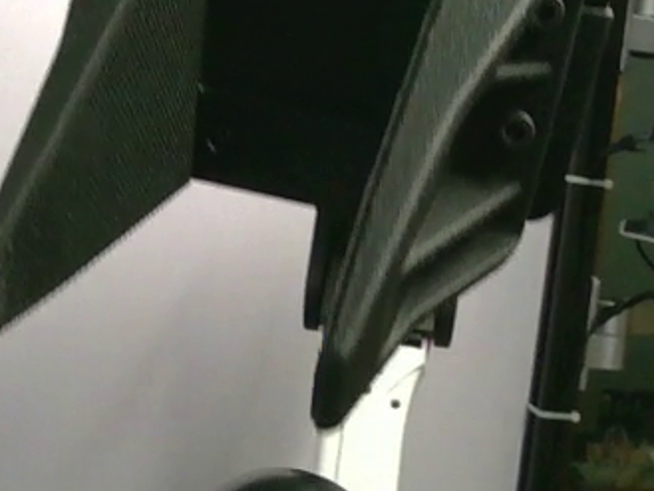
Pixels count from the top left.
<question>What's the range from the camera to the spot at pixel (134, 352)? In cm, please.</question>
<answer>71.7 centimeters.</answer>
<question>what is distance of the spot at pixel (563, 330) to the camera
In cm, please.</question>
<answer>76.9 centimeters.</answer>
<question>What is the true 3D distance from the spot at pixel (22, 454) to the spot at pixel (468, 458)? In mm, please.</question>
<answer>391 millimeters.</answer>
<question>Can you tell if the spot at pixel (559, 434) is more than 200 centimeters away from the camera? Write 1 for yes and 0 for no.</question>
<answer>0</answer>
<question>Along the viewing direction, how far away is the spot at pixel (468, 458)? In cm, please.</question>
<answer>79.4 centimeters.</answer>
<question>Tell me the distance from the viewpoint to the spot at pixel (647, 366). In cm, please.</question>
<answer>295.3 centimeters.</answer>
